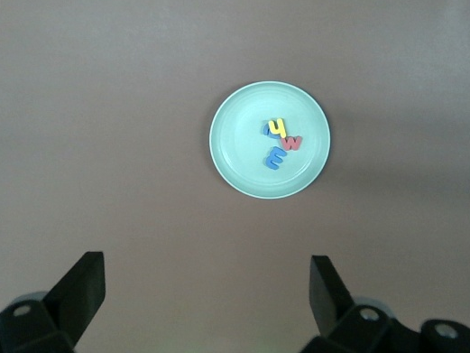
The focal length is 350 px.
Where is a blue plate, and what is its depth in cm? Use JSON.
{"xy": [240, 147], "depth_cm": 60.9}
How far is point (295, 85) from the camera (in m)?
0.584
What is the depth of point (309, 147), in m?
0.596
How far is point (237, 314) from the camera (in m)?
0.675
